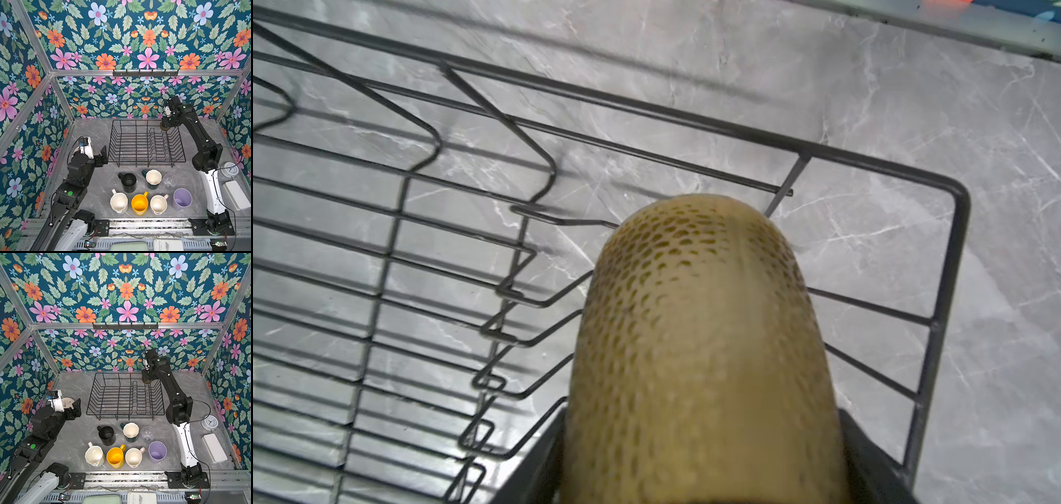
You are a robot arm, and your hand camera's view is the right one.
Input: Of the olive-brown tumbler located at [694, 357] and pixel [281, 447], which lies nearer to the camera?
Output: It looks like the olive-brown tumbler located at [694, 357] is nearer.
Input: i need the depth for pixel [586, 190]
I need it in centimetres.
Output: Roughly 25.2 centimetres from the viewpoint.
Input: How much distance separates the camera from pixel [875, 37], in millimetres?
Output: Its depth is about 226 millimetres.
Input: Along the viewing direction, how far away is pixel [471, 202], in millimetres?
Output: It's roughly 260 millimetres from the lens.
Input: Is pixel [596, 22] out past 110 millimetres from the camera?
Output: yes
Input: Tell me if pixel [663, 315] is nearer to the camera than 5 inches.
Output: yes
